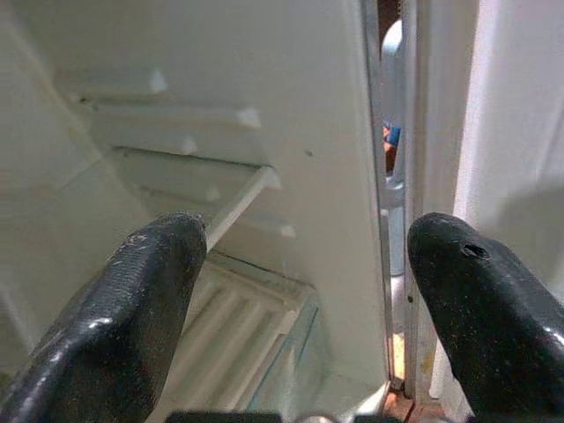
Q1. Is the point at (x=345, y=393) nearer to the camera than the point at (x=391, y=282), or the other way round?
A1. the point at (x=391, y=282)

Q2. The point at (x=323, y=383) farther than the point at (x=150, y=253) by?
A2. ~0.472 metres

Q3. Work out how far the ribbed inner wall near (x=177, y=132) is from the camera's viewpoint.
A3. ~0.323 metres

